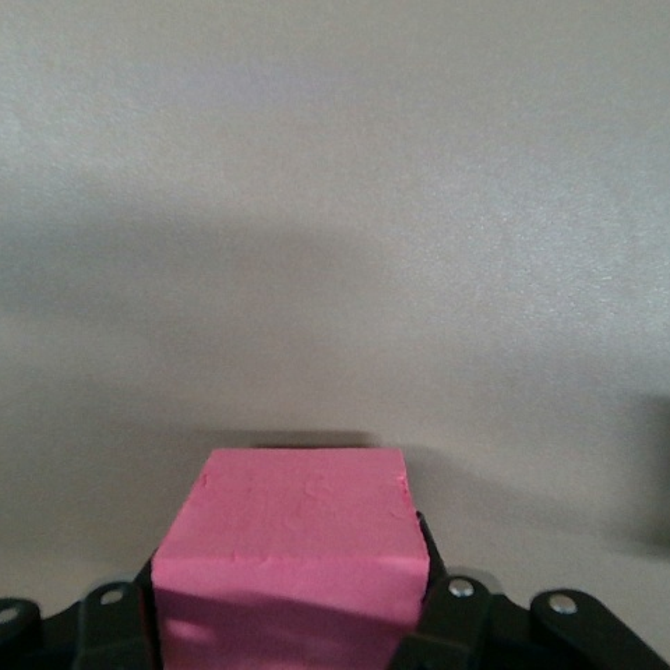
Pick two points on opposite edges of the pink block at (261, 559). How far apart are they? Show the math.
Actual span: about 5.7 cm
Opposite edges: (154, 559), (427, 559)
Span in the image = 427 - 154 = 273 px
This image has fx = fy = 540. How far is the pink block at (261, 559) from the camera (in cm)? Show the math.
Distance = focal length * actual span / span in the image = 540 * 5.7 / 273 = 11.3 cm
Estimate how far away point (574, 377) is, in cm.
18.4
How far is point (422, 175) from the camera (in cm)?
17.5
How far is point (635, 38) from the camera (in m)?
0.167
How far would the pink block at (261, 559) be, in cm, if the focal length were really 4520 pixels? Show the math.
Distance = focal length * actual span / span in the image = 4520 * 5.7 / 273 = 94.4 cm
